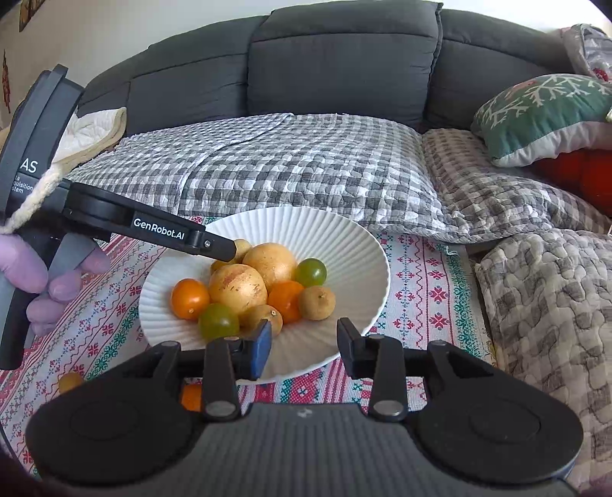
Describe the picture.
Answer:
A black gripper is in the foreground and a gloved hand holds another gripper device at the left, reaching over a white plate of round orange, green and tan items.
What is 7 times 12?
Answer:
84
Find the depth of the spot at pixel 501,312. Report lengths in cm. A rough figure will do. Just the number.
Answer:
20
Under 30 cm from the camera, the patterned cloth at pixel 428,283? Reply YES or NO.
Answer:
YES.
Is the checked quilt at pixel 291,160 at less than 20 cm from the camera? Reply YES or NO.
Answer:
NO.
Determine whether the spot at pixel 456,67 or the spot at pixel 448,374 is closer to the camera.
Answer:
spot at pixel 448,374
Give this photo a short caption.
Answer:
Grippers at a plate of produce
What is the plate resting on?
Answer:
It rests on a patterned cloth in red, white and green, in front of a dark grey sofa.
